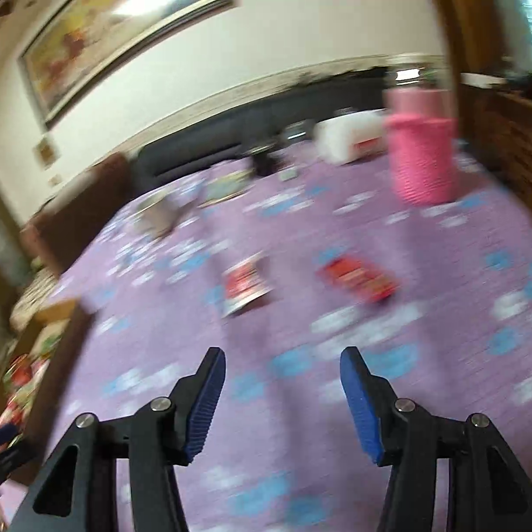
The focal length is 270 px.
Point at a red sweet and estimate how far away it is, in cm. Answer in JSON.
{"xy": [357, 278], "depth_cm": 21.7}
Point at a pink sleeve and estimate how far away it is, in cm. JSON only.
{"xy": [421, 151], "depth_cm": 23.3}
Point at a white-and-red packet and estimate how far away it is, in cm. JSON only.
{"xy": [246, 284], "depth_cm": 25.4}
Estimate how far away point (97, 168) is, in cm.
133.3
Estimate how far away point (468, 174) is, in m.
0.28
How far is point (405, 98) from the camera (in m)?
0.20
